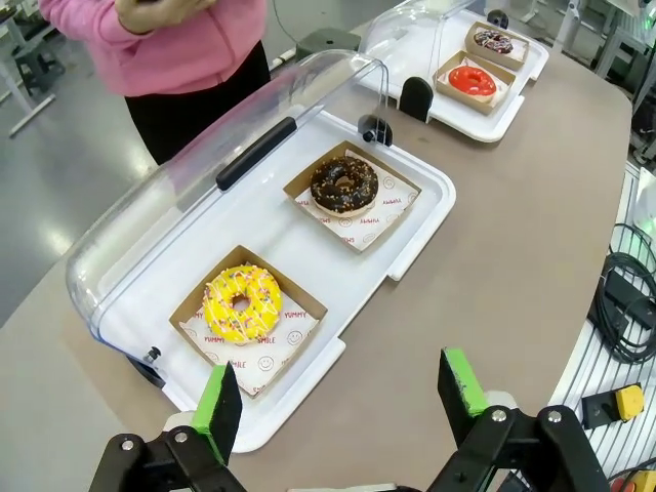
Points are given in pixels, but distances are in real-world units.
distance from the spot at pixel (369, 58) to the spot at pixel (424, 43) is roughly 19.3cm
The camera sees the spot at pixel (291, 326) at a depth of 43.0cm.
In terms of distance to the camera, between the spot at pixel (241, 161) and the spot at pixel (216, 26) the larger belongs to the spot at pixel (216, 26).
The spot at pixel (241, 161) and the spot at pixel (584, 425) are 65.8cm apart.
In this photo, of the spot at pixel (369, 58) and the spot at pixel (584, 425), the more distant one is the spot at pixel (584, 425).
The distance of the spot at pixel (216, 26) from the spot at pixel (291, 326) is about 55.8cm.
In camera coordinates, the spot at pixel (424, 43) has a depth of 51.1cm.
